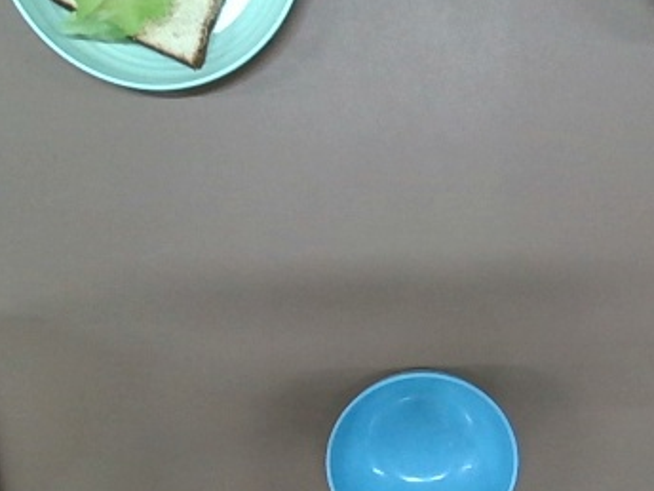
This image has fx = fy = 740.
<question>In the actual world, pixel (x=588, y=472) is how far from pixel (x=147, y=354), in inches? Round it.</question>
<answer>14 in</answer>
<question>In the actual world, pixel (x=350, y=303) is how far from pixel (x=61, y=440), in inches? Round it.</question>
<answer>10 in</answer>
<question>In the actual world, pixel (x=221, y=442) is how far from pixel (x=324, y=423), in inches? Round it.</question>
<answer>3 in</answer>
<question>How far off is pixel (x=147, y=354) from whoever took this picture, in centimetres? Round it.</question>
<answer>57 cm</answer>
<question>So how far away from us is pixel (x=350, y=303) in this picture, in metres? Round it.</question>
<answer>0.54 m</answer>
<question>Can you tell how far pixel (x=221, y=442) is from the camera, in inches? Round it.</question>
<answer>22 in</answer>
